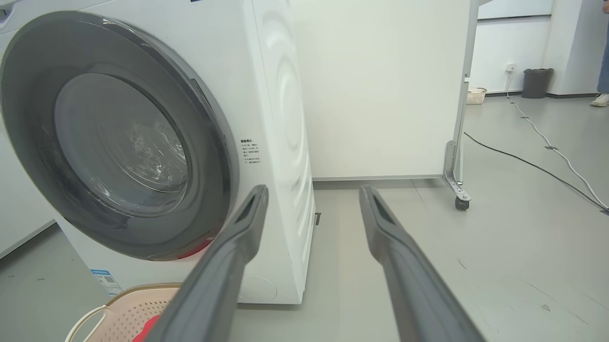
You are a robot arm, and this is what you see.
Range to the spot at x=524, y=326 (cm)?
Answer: 48.9 cm
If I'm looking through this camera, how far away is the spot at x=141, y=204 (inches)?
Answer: 20.2 in
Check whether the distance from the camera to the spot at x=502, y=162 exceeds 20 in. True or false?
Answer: true
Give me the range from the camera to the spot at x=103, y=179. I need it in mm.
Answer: 502 mm
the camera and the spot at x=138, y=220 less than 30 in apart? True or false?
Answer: true
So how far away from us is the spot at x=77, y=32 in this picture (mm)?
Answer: 302 mm
